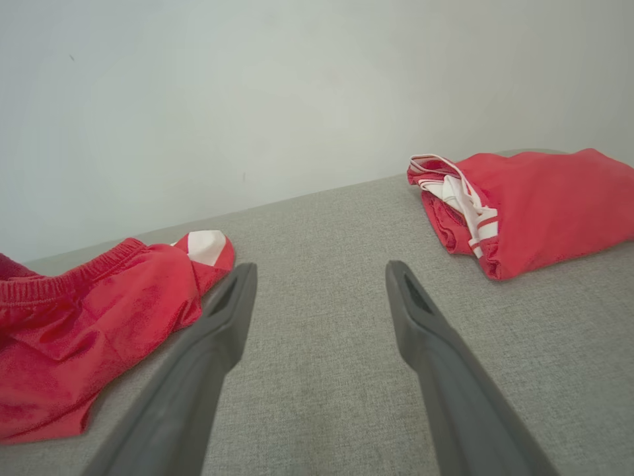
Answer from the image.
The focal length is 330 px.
Operator: So which is further, the surface at (356, 24) or the surface at (97, 242)?
Robot: surface at (97, 242)
Operator: what's the real distance the surface at (87, 186) to the surface at (175, 103)
(in centimeters) A rough figure will do. Leave out the unit.
Robot: 23
Operator: Tell me how far into the scene the surface at (135, 143) sits, measured from the camera. (in centimeters) A rough figure will do. Leave out the unit.
Robot: 57
Operator: Distance of the surface at (0, 304) from the lens (centimeters)? A rough figure will do. Leave out the unit.
Robot: 21
Operator: Can you tell if the surface at (87, 186) is more than 100 centimeters away from the camera?
Robot: no
Operator: Range to the surface at (175, 103) (centimeters)? A rough figure will do. Leave out the unit.
Robot: 55
